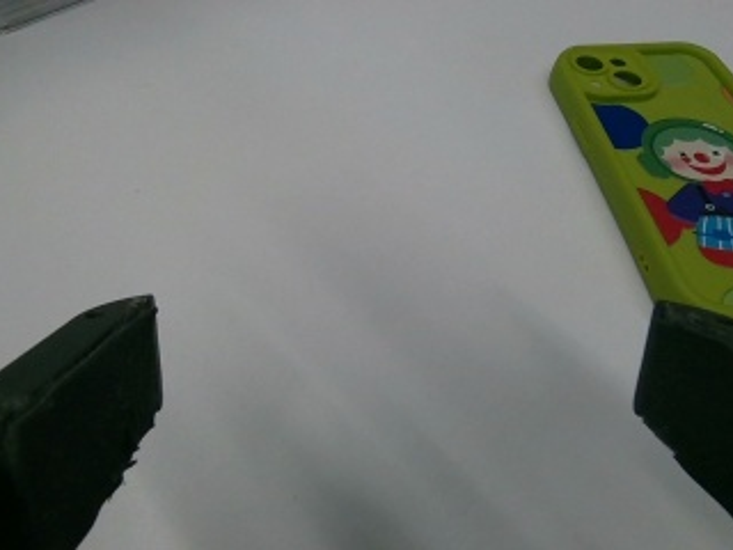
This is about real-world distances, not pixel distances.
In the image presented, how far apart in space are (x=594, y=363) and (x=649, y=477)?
0.113 feet

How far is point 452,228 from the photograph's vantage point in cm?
18.8

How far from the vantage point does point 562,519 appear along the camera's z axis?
131mm

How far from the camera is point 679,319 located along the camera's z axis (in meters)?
0.082

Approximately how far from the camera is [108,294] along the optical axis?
0.171m

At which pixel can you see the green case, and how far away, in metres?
(704, 173), 0.192 metres

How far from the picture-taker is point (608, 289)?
0.172 meters

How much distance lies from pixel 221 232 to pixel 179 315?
0.037 meters

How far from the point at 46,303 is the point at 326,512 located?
12.0 cm

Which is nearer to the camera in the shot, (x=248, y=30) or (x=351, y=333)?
(x=351, y=333)

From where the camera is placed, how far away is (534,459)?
14.0 centimetres

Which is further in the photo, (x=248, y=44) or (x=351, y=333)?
(x=248, y=44)

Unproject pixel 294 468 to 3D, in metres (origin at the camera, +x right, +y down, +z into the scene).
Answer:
(-0.020, 0.054, 0.138)

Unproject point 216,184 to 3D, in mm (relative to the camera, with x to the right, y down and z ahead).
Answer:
(-62, -37, 201)

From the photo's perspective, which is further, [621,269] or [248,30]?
[248,30]

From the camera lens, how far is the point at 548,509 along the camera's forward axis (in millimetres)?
132

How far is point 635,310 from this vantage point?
168mm

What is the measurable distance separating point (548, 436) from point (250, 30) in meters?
0.248
